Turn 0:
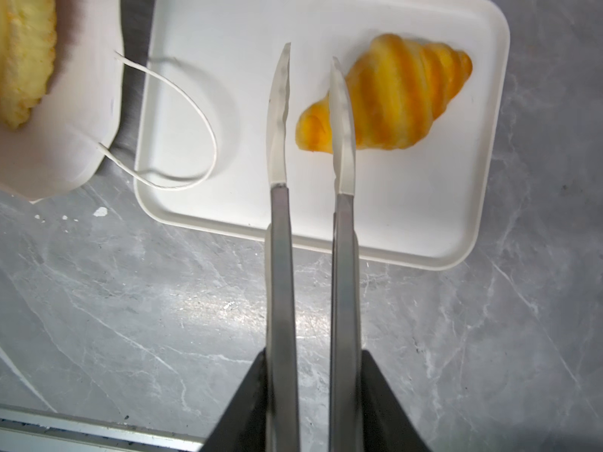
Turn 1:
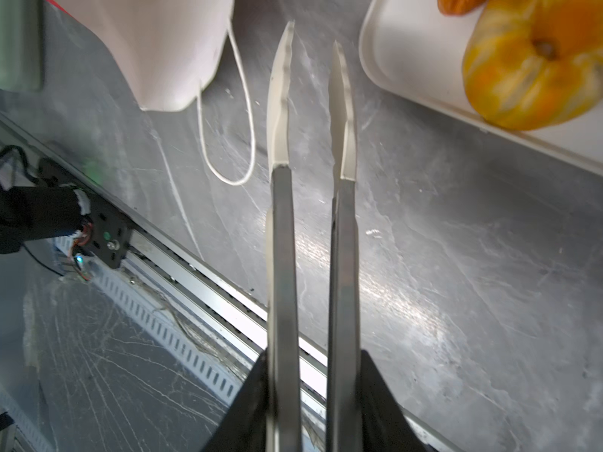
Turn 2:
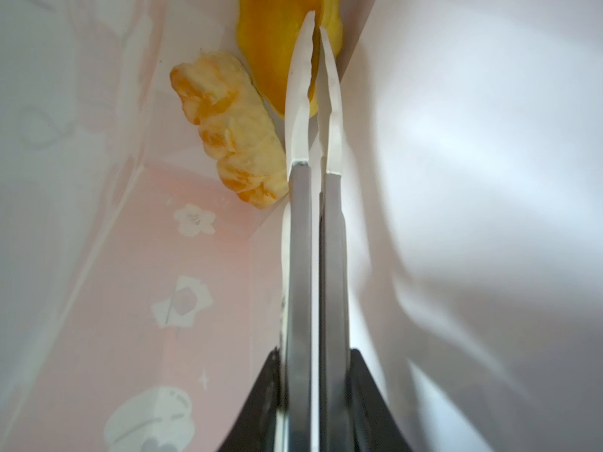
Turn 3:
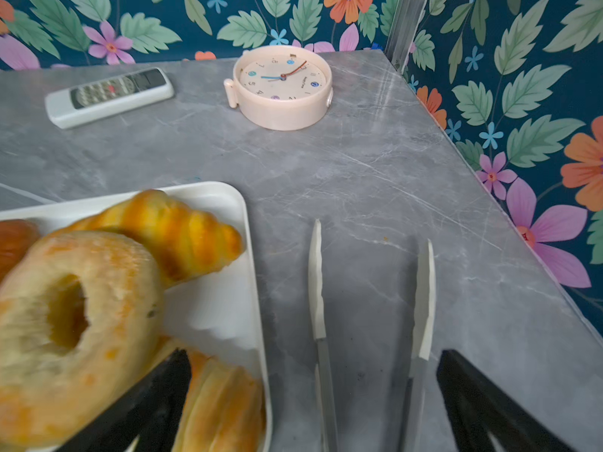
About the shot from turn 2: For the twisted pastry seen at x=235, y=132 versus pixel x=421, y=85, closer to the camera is pixel x=421, y=85.
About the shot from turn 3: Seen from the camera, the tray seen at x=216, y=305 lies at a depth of 20.4 centimeters.
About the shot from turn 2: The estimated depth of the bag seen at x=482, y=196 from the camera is 6.8 centimeters.
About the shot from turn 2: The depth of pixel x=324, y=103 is 9.8 centimeters.
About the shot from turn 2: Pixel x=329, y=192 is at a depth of 9.1 centimeters.
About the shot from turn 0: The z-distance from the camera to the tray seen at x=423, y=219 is 22.7 centimeters.
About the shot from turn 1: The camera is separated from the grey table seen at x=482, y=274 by 20.0 centimeters.
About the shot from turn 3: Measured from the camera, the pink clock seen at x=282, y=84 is 31.2 centimeters away.
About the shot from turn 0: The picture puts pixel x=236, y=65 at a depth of 23.1 centimeters.
